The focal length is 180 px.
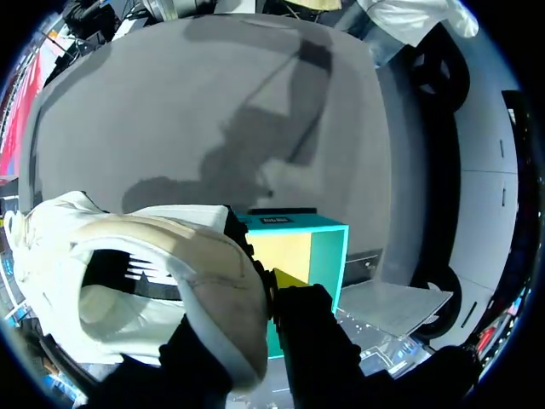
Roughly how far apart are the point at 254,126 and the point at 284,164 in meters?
0.109

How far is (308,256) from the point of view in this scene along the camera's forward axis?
42.0cm

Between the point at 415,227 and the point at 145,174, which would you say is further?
the point at 415,227

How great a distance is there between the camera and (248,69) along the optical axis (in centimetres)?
35.0

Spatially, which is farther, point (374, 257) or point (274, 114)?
point (374, 257)

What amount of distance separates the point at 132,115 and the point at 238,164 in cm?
31.0

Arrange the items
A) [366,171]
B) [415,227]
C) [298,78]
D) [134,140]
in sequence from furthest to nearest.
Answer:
[415,227] > [366,171] > [298,78] > [134,140]

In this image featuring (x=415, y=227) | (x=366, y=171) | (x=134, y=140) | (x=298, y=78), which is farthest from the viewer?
(x=415, y=227)

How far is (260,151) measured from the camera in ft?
1.242

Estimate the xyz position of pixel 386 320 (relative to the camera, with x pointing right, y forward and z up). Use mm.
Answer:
(211, 217, -207)

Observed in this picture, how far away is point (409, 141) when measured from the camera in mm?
457

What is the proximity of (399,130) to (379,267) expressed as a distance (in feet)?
1.503

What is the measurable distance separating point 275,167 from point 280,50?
1.102 ft

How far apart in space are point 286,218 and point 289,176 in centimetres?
10.2

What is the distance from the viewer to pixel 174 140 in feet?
1.123

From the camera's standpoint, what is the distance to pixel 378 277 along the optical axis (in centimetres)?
48.5

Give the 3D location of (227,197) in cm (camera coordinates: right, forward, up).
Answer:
(-8.3, 37.7, 1.4)

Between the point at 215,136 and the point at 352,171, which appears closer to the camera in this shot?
the point at 215,136

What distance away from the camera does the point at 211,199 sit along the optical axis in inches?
14.61

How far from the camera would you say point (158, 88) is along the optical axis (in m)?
0.316

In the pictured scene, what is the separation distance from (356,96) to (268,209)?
16.10 inches

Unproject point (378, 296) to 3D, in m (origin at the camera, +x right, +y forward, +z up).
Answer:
(0.272, 0.336, -0.227)

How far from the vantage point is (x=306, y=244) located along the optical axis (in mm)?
415
